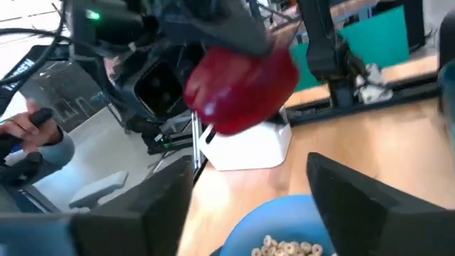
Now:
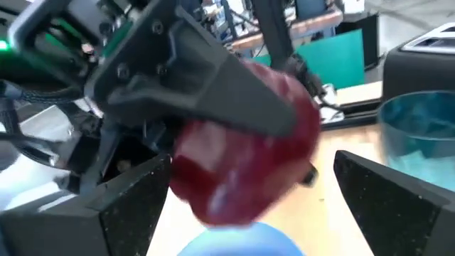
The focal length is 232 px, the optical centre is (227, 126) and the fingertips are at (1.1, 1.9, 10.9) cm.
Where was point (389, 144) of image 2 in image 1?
[449, 113]
